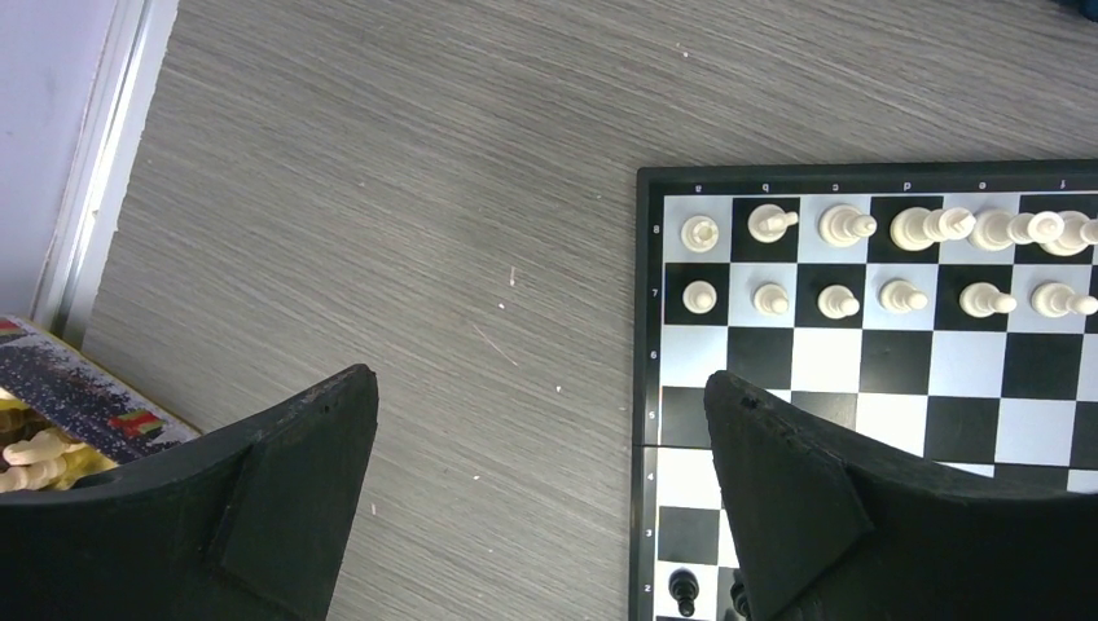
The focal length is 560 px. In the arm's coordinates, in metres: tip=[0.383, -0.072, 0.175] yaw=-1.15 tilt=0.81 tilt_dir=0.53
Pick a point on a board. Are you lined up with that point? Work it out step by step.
Board: pixel (966, 388)
Going straight down, the gripper lands at: (578, 326)
Error right in the picture ≈ 0.186 m
Error up in the picture ≈ -0.026 m
Picture right, in the arm's axes = (cos(yaw), sin(yaw)) = (cos(-1.15), sin(-1.15)) = (0.408, -0.913)
Picture up, in the arm's axes = (-sin(yaw), cos(yaw)) = (0.913, 0.408)
Move = error right × picture right + error up × picture up = 0.186 × (0.408, -0.913) + (-0.026) × (0.913, 0.408) = (0.052, -0.180) m
Target = tip + move = (0.383, -0.072) + (0.052, -0.180) = (0.435, -0.252) m
Length of the move = √(0.052² + (-0.180)²) = 0.187 m
Lined up (within 0.02 m)? 0.187 ≥ 0.02, so no
